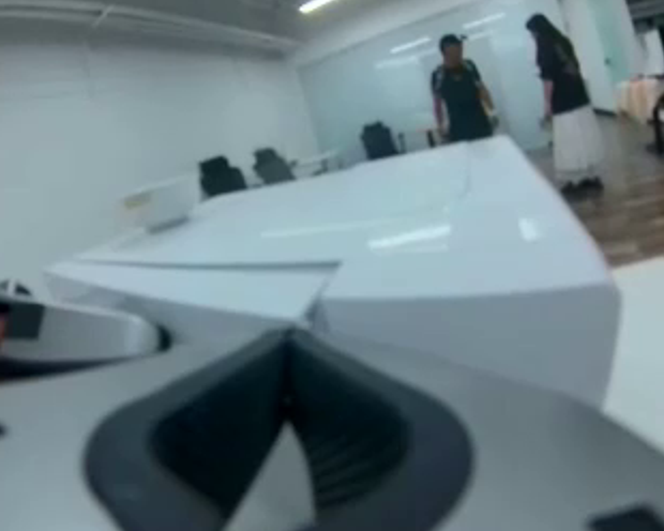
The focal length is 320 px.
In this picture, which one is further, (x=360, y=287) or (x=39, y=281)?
(x=39, y=281)

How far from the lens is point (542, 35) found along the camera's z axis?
1.914 m

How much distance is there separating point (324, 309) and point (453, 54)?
3197mm

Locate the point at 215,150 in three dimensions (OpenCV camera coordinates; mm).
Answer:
(-1524, -1457, 3824)

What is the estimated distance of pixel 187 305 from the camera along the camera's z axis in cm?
14.9

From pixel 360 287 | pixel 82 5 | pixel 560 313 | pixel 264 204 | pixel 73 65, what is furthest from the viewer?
pixel 73 65

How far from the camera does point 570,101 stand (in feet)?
6.900

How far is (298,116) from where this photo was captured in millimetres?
5435

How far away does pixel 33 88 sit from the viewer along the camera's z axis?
1.880 metres

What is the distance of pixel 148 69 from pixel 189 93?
62.7 centimetres

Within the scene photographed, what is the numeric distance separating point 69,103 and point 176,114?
4.299ft

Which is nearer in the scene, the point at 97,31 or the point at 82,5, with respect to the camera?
the point at 82,5

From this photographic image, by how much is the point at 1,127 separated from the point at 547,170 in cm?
567.1

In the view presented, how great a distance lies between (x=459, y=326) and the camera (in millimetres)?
106

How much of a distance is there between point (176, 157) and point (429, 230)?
3880 mm

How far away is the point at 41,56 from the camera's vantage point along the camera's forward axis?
1.868m

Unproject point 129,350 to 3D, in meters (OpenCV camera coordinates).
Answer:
(-0.090, 0.043, 0.134)

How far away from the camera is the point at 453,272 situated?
4.49 inches

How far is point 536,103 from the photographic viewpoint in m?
4.018

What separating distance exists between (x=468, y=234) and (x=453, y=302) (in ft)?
0.156

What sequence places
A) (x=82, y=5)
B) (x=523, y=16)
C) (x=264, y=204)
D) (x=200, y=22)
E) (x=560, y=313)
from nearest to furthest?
(x=560, y=313) → (x=264, y=204) → (x=82, y=5) → (x=200, y=22) → (x=523, y=16)

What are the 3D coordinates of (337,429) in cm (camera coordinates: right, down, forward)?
(0.2, 4.8, 9.6)

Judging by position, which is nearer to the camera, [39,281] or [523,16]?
[39,281]
